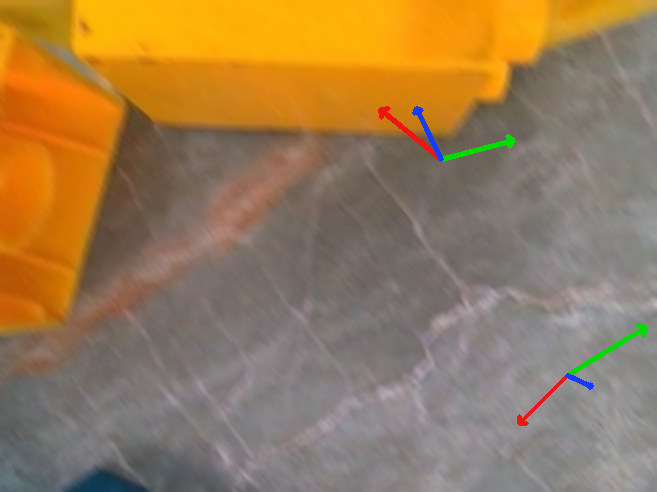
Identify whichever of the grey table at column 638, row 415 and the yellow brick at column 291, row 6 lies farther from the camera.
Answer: grey table
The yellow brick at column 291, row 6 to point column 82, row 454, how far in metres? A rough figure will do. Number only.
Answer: 0.07
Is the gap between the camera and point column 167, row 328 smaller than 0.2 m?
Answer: Yes.
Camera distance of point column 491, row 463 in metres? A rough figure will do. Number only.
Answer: 0.10
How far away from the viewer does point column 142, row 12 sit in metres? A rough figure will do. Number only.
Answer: 0.07
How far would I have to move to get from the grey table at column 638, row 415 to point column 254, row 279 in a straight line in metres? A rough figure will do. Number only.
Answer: 0.05
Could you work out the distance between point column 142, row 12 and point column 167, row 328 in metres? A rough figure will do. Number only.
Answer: 0.05
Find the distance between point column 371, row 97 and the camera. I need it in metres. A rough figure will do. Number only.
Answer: 0.08
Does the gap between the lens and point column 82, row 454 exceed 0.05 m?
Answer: Yes.
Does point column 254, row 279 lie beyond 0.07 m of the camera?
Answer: Yes.
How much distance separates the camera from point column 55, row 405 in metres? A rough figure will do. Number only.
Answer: 0.10
